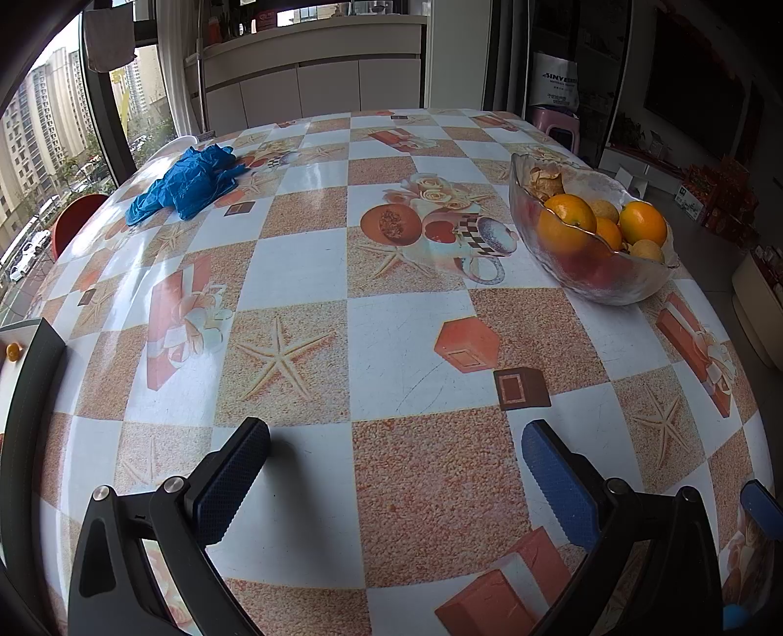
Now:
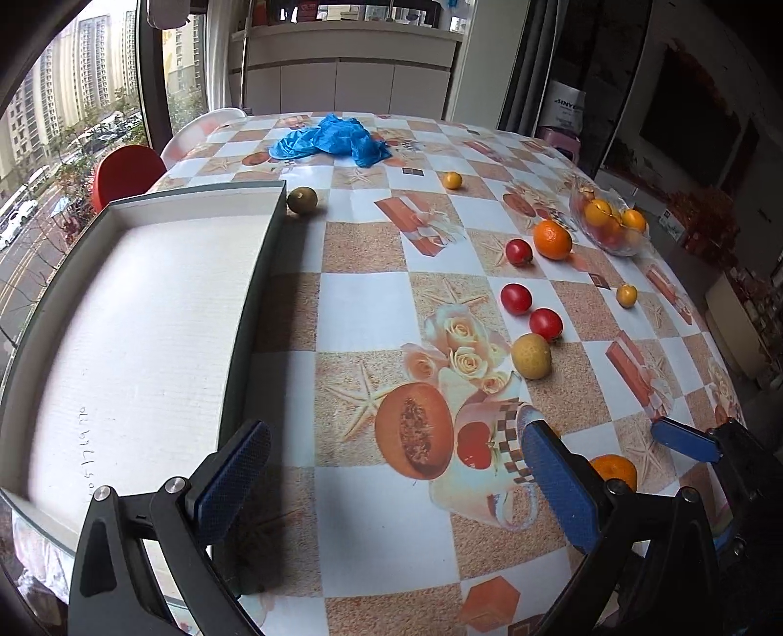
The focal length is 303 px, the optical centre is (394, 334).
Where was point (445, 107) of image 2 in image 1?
[422, 96]
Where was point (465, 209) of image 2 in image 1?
[266, 266]
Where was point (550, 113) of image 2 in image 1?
[539, 89]
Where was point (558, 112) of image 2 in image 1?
[549, 88]
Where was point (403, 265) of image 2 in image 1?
[125, 410]
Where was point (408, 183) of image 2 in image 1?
[218, 234]
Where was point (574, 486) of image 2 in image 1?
on the gripper
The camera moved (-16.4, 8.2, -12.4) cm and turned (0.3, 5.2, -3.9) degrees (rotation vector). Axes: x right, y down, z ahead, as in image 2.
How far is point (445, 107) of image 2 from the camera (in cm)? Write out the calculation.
Same point in image 1: (422, 96)
Lens distortion: too large to triangulate
Estimated depth ≈ 126.0 cm
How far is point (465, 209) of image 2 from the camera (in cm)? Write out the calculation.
Same point in image 1: (266, 266)
Lens distortion: too large to triangulate
Estimated depth ≈ 28.7 cm
